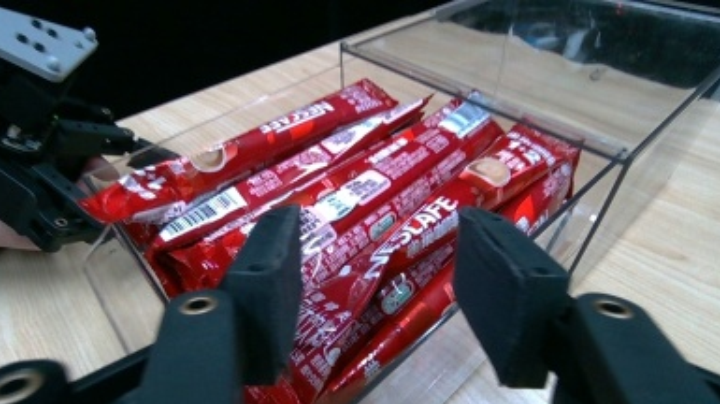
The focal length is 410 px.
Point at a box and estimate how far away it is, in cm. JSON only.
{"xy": [597, 70], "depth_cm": 29.9}
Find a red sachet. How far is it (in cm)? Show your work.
Location: (172, 182)
Opposite edges: (233, 139), (247, 174)
Size in pixels = √((247 - 233)² + (174 - 139)²) = 38 px
True size ≈ 1.5 cm
Depth = focal length · true size / size in pixels = 410 · 1.5 / 38 = 16.2 cm
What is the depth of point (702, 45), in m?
0.247
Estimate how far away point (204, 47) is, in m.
1.066
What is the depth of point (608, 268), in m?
0.245
